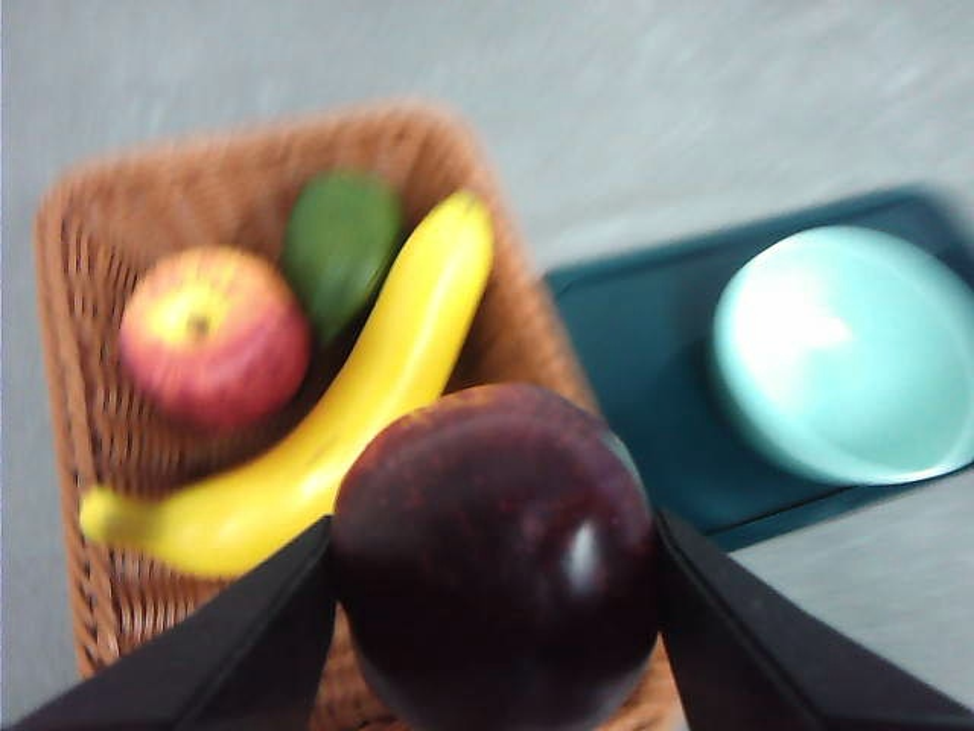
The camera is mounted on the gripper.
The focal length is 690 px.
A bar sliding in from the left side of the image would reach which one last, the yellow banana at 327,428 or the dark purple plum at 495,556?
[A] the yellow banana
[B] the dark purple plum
[B]
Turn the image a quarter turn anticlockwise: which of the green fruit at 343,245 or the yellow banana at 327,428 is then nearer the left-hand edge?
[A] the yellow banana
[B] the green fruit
[B]
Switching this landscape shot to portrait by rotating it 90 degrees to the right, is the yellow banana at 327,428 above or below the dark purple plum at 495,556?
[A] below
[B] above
[B]
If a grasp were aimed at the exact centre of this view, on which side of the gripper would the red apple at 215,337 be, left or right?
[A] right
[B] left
[B]
